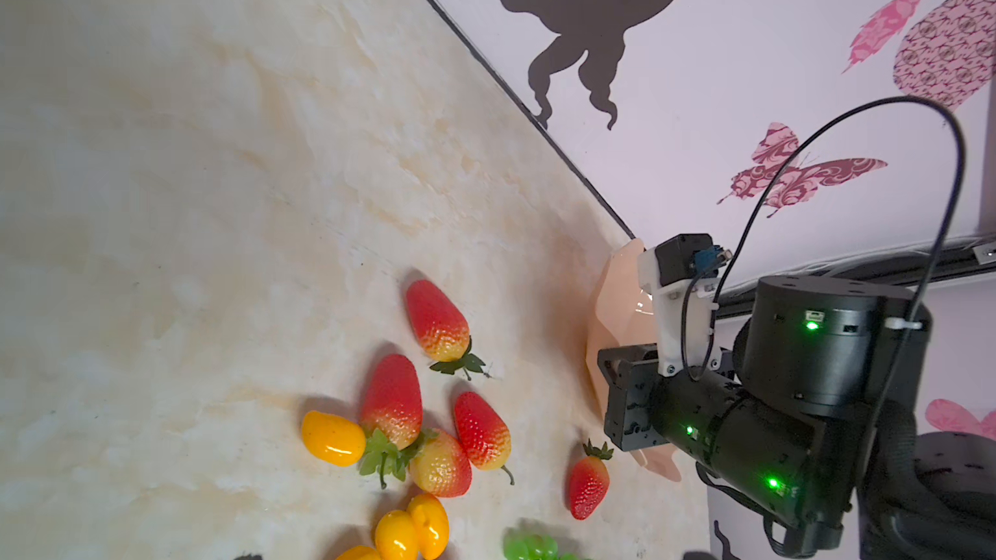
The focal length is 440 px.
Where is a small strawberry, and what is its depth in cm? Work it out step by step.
Pixel: (438, 324)
Endpoints: (419, 280), (459, 368)
Apparent span = sqrt((459 - 419)^2 + (368 - 280)^2) = 97 px
Real span ≈ 6.7 cm
Distance from the camera = focal length * real span / apparent span = 440 * 6.7 / 97 = 30.4 cm
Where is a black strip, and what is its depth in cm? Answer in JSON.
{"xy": [897, 269], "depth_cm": 71.7}
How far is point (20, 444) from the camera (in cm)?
16.8
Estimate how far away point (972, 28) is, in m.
0.429
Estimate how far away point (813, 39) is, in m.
0.452
